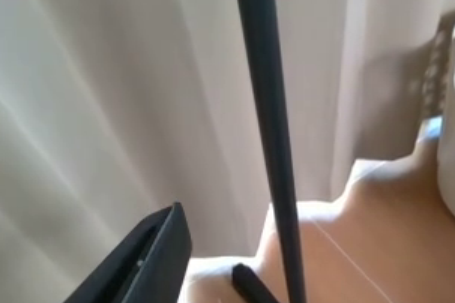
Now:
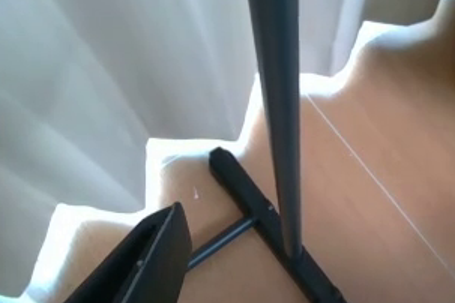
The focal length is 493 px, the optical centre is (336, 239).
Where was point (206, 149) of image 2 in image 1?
[229, 265]
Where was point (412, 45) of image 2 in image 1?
[399, 177]
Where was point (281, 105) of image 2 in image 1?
[281, 192]
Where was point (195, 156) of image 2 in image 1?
[220, 273]
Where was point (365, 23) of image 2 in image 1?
[358, 160]
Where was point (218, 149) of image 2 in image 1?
[239, 265]
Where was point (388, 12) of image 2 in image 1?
[375, 151]
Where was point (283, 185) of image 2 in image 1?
[288, 266]
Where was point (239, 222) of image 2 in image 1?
out of view
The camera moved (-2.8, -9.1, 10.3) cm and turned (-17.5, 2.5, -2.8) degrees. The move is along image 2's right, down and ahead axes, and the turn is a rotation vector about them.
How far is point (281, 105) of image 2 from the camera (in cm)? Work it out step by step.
Same point in image 1: (281, 192)
Lens distortion: small
Corrected for the turn = (281, 192) rotated by (17.5, -2.5, 2.8) degrees = (260, 26)
Shift in y = 26 − 105 = -79 px
Pixels from centre = 26 − 239 = -213 px
Depth = (focal length × move down − pixels from centre × move ahead) ÷ shift = (493 × (-9.1) − (-213) × 10.3) ÷ (-79) = (-4486.3 − (-2193.9)) ÷ (-79) = -2292.4 ÷ (-79) = 29.0 cm
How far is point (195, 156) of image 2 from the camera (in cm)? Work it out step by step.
Same point in image 1: (220, 273)
Lens distortion: small
Corrected for the turn = (220, 273) rotated by (17.5, -2.5, 2.8) degrees = (195, 113)
Shift in y = 113 − 156 = -43 px
Pixels from centre = 113 − 239 = -126 px
Depth = (focal length × move down − pixels from centre × move ahead) ÷ shift = (493 × (-9.1) − (-126) × 10.3) ÷ (-43) = (-4486.3 − (-1297.8)) ÷ (-43) = -3188.5 ÷ (-43) = 74.2 cm
